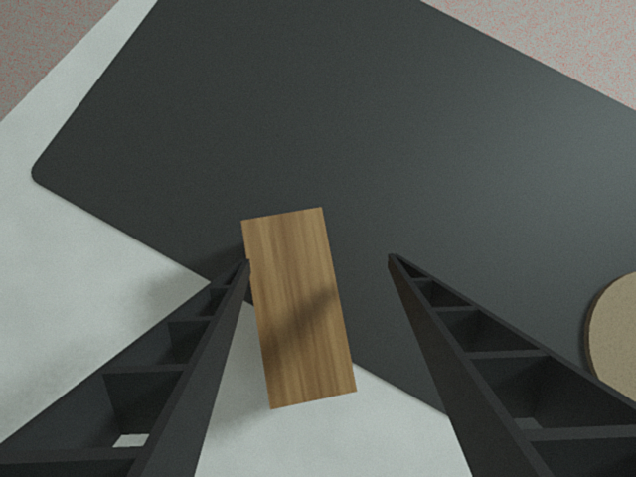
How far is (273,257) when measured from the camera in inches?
6.83

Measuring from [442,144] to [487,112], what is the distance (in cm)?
4.2

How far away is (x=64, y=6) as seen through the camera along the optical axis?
36.76 inches

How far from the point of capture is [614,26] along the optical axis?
1.004 m

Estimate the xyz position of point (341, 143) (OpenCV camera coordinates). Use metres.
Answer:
(0.016, -0.065, 0.240)

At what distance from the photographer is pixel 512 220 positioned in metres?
0.236

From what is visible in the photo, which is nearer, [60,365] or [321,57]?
[60,365]

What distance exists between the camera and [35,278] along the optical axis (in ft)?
0.711

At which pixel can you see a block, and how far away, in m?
[297,308], 0.170 m

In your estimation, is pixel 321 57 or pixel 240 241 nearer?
pixel 240 241

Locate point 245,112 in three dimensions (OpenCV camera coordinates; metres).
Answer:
(-0.050, -0.087, 0.241)

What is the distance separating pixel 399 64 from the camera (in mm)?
253

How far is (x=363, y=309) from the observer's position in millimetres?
222

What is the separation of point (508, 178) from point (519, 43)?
39.13 inches

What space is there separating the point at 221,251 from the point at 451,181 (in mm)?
161

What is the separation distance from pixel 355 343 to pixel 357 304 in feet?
0.078

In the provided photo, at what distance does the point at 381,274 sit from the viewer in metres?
0.226
